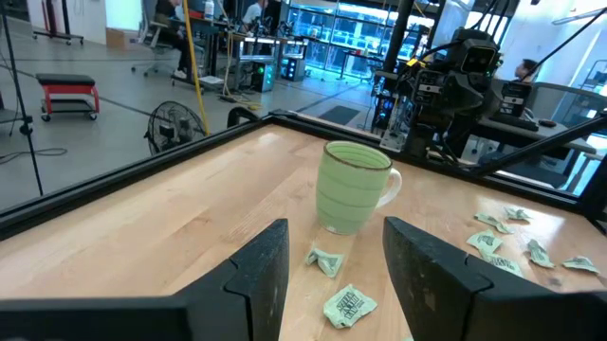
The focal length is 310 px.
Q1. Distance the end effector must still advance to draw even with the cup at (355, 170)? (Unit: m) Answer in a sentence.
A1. Measured along the approach axis, the fingertips are short of the cup at (355, 170) by 0.234 m.

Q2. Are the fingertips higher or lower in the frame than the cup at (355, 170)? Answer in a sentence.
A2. The fingertips are lower in the frame.

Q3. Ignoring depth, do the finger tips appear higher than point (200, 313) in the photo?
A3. Yes.

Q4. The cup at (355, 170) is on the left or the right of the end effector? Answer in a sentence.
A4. Relative to the gripper, the cup at (355, 170) is on the right.

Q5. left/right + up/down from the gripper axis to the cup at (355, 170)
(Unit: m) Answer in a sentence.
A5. To center the cup at (355, 170) on the tool axis, the gripper moves 0.045 m to the right and 0.060 m down.

